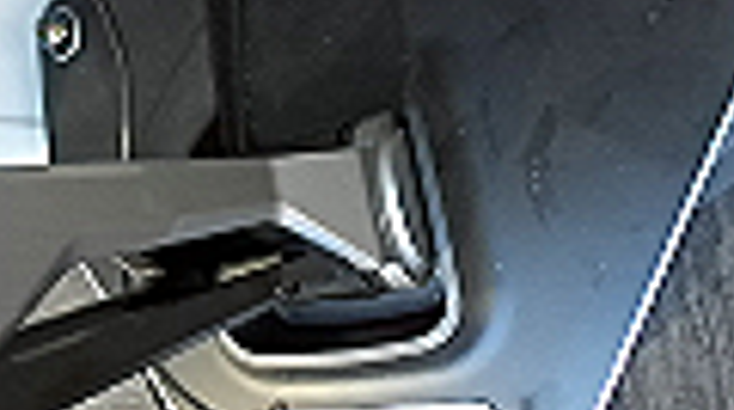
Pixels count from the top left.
### From this vantage point, how far off is the spot at x=633, y=290?
Approx. 36.8 cm.

### From the camera's point of view, is the spot at x=247, y=82 or the spot at x=149, y=351 farther away?
The spot at x=247, y=82.

### How far back from the lens is the spot at x=370, y=94?
Approx. 47.9 cm.

### What's the z-distance of the spot at x=394, y=229 from the camera?
Approx. 35.0 cm.

### How far is the spot at x=565, y=229 from where the picture was taken?
Approx. 38.6 cm.

### Please verify whether the lens is less than 130 cm from the spot at x=33, y=15. Return a boolean.
True

### What distance is there between the spot at x=394, y=229 and the spot at x=149, y=351?
Approx. 18.3 cm.

